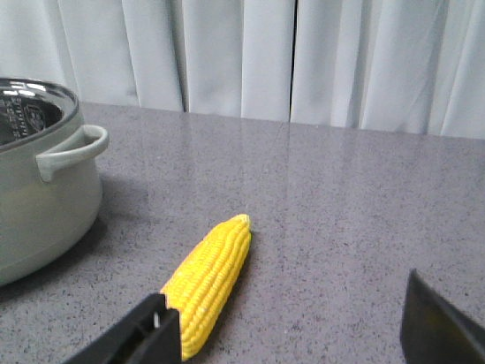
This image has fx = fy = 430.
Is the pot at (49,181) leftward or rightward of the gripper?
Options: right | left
left
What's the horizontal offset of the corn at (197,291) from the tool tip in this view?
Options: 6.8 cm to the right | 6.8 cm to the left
6.8 cm to the left
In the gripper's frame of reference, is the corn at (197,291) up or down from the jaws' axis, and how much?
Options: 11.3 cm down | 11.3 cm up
11.3 cm down
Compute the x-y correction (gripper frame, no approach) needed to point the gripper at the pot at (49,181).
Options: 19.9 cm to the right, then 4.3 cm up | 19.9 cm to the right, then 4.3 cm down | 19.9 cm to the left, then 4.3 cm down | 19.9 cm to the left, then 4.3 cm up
19.9 cm to the left, then 4.3 cm down
